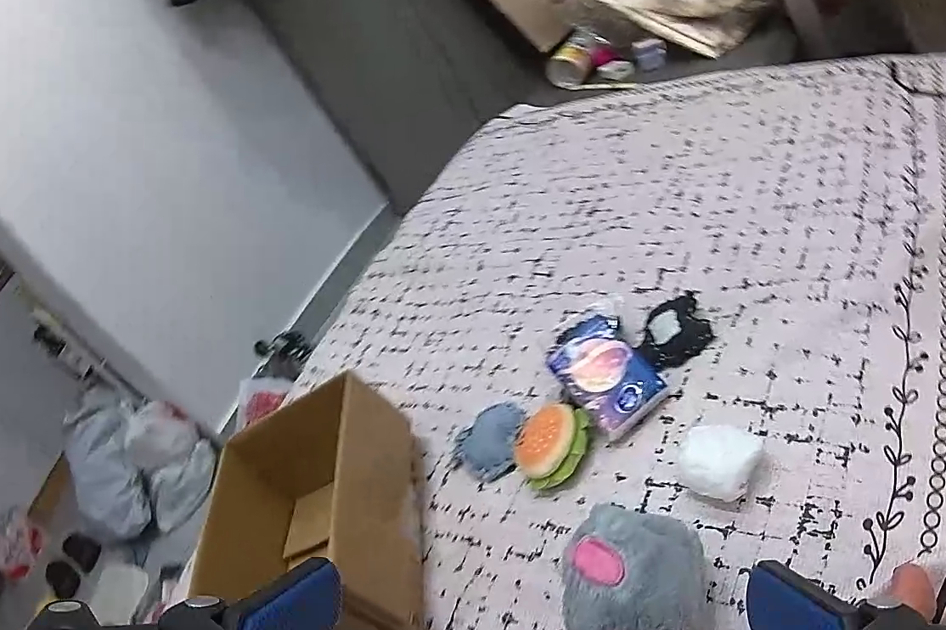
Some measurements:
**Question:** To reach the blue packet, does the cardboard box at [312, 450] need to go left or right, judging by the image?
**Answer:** Right

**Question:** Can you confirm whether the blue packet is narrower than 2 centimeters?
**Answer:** No

